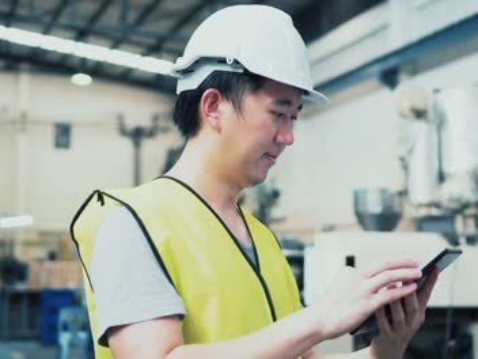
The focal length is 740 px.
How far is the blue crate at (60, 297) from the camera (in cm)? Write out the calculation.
Edge pixels: (42, 297), (75, 298)
Physical span ~ 30.3 cm
Span in pixels = sqrt((75 - 42)**2 + (298 - 297)**2) = 33 px
Distance from the camera = focal length * physical span / span in pixels = 740 * 30.3 / 33 = 679.5 cm
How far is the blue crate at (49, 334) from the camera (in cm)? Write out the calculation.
Edge pixels: (51, 321), (51, 345)
Physical span ~ 20.9 cm
Span in pixels = 345 - 321 = 24 px
Distance from the camera = focal length * physical span / span in pixels = 740 * 20.9 / 24 = 644.4 cm
